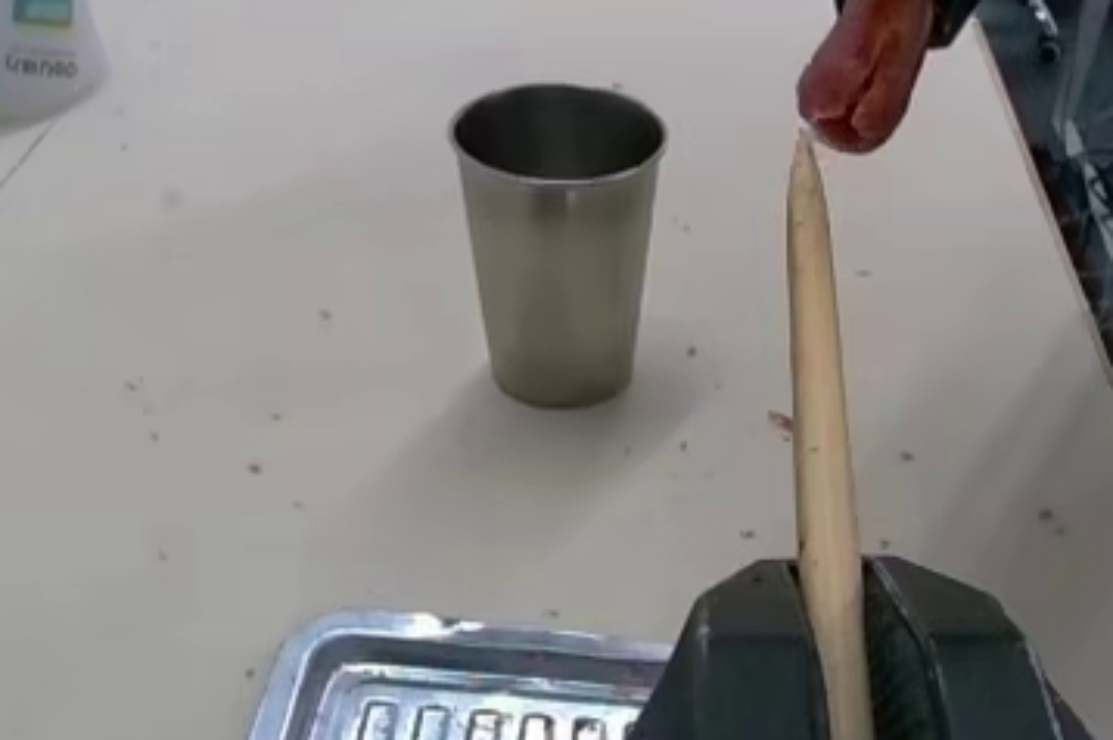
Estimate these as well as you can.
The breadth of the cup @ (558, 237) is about 5 centimetres.
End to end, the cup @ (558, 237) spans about 10 centimetres.
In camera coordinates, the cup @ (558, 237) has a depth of 34 centimetres.
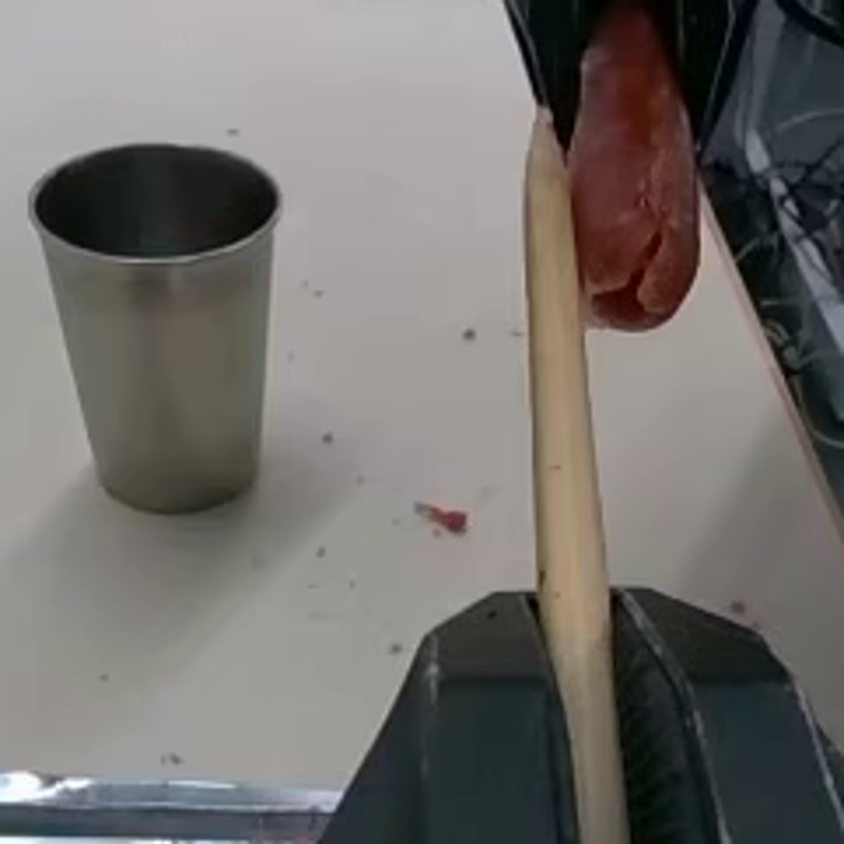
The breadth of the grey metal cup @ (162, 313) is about 5 centimetres.
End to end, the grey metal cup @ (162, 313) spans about 10 centimetres.
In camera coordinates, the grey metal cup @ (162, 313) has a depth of 33 centimetres.
